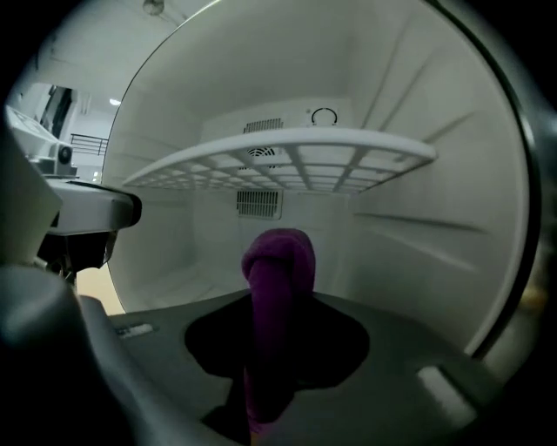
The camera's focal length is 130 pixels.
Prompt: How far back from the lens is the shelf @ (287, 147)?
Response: 2.5 inches.

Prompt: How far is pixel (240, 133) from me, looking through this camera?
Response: 9.5 inches.

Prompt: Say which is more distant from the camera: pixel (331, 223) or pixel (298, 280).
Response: Pixel (331, 223).

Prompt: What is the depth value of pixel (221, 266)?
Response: 11.5 inches.

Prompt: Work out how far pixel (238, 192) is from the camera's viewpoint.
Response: 10.1 inches.

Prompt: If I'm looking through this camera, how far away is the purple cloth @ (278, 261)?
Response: 3.1 inches.

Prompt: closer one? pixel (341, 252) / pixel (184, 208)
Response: Pixel (341, 252).

